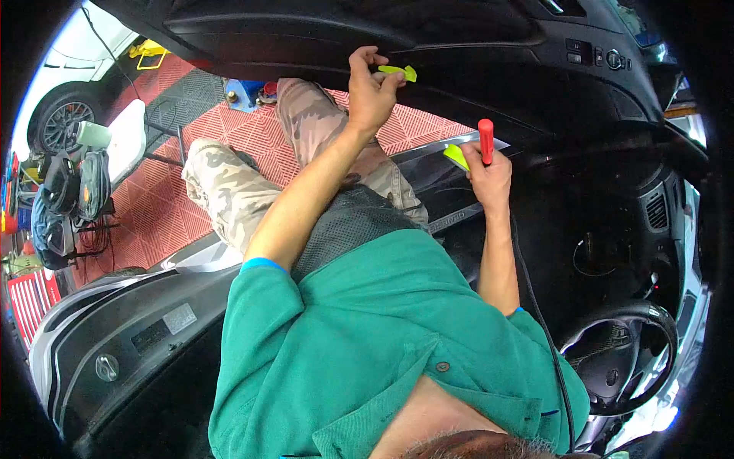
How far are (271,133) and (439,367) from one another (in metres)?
1.07

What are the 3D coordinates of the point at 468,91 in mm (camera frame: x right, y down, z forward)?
(313, -415, 532)

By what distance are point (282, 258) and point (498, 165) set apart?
353 millimetres

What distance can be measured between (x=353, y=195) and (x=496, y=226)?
24.5 cm

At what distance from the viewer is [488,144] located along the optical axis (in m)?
0.27

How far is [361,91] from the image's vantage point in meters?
0.29

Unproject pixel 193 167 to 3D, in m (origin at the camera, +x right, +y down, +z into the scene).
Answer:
(-0.382, -0.155, 0.420)

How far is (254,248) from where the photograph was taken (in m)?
0.29

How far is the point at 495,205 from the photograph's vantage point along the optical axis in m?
0.34

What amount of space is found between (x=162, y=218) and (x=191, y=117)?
0.56m

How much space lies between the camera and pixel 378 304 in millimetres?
267

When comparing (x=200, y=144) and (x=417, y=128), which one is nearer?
(x=200, y=144)

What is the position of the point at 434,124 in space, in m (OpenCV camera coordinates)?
(0.356, -0.528, 0.995)

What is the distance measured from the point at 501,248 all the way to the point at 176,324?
2.145ft

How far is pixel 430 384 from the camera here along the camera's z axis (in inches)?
6.44

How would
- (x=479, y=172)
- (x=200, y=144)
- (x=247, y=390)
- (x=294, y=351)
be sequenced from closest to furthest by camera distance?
(x=247, y=390) < (x=294, y=351) < (x=479, y=172) < (x=200, y=144)

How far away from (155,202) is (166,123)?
45.4cm

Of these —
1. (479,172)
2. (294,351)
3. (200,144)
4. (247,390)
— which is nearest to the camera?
(247,390)

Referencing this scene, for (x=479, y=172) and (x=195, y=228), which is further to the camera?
(x=195, y=228)

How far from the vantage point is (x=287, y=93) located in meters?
0.43

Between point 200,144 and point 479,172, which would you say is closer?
point 479,172

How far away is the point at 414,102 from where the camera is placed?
536 millimetres

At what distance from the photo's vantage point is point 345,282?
0.29 metres
